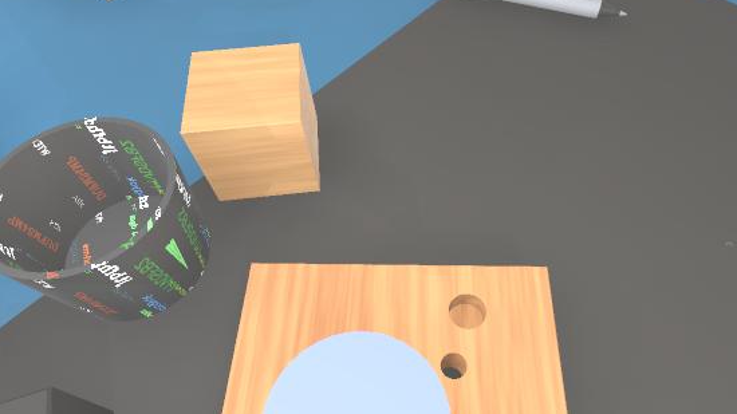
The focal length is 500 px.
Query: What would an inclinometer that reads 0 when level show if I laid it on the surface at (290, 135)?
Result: 90°
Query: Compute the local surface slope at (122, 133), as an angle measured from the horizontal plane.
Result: 86°
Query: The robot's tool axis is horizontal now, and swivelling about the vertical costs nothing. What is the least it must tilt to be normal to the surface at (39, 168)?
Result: 5°
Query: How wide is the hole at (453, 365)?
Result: 9 millimetres
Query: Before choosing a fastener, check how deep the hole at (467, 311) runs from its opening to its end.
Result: 9 millimetres
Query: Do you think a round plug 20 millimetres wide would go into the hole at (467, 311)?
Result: No
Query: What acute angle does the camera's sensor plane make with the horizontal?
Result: 34°
